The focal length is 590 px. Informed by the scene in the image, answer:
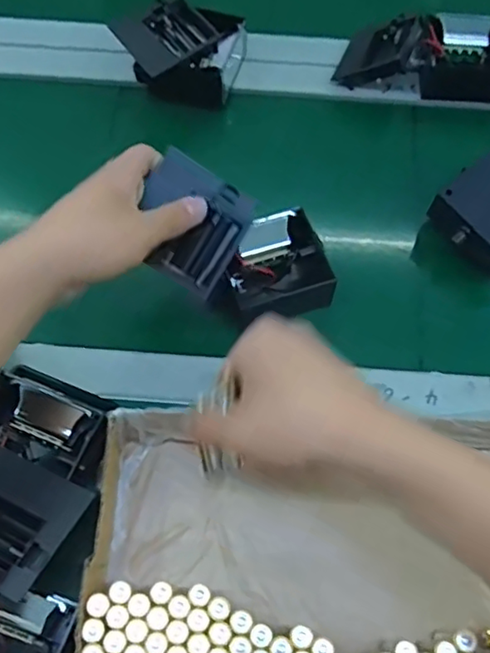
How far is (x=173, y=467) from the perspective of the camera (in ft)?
1.446

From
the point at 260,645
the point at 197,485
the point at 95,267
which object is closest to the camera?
the point at 260,645

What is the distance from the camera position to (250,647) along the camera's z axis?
34.6 centimetres

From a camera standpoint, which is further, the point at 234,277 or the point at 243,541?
the point at 234,277

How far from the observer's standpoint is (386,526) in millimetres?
422

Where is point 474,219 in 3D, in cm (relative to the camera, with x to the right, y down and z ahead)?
(19.7, -9.1, 51.3)

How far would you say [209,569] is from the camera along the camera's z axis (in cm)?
41.0

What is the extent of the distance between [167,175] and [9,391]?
196mm

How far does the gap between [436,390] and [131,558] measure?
0.882ft

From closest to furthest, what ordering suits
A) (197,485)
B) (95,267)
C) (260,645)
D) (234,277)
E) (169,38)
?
1. (260,645)
2. (95,267)
3. (197,485)
4. (234,277)
5. (169,38)

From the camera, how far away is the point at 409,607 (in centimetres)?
39.6

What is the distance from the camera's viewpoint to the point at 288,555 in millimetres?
418

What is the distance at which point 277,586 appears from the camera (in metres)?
0.409

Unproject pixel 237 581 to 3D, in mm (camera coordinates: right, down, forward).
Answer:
(-5, 180, 407)

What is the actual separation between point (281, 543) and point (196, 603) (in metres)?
0.087

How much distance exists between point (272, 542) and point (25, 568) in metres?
0.168

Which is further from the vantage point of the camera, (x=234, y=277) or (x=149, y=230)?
(x=234, y=277)

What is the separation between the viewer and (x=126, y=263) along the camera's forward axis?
15.61 inches

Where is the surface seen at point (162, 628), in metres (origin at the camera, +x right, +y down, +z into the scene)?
(-0.050, 0.183, 0.350)

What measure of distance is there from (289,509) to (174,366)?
0.144m

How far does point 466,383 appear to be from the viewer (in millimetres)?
478

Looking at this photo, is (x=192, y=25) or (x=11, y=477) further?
(x=192, y=25)

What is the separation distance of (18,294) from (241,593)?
0.249m
